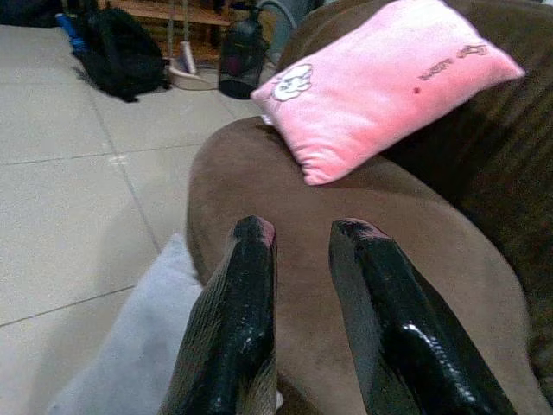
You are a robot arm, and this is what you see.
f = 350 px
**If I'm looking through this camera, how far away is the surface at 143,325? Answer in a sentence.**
That's 44 centimetres.

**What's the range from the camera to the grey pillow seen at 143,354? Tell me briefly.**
Roughly 42 centimetres from the viewpoint.

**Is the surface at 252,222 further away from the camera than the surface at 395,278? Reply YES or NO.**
YES.

